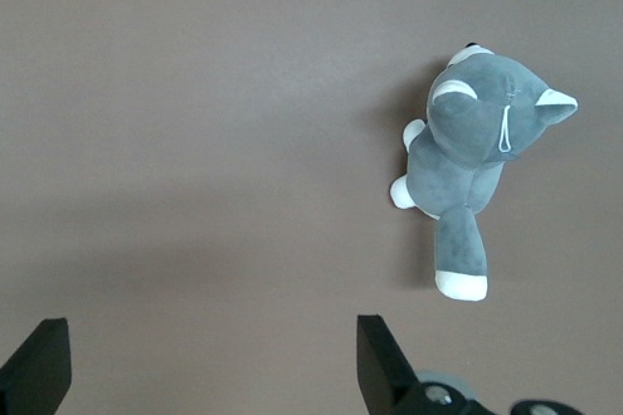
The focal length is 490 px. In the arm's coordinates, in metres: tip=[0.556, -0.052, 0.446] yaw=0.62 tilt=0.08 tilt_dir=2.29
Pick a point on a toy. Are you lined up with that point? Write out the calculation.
Toy: at (490, 107)
Where the gripper would land: (237, 181)
Gap right in the image ≈ 0.245 m
Gap up in the image ≈ 0.083 m
Image right, in the arm's axes = (cos(yaw), sin(yaw)) = (cos(0.62), sin(0.62)) = (0.814, 0.581)
Image up, in the arm's axes = (-sin(yaw), cos(yaw)) = (-0.581, 0.814)
Move = gap right · image right + gap up · image up = 0.245 · (0.814, 0.581) + 0.083 · (-0.581, 0.814) = (0.151, 0.210) m
Goal = tip + move = (0.556, -0.052) + (0.151, 0.210) = (0.707, 0.158) m
Distance to move = √(0.151² + 0.210²) = 0.259 m
Lined up (within 0.02 m)? 0.259 ≥ 0.02, so no
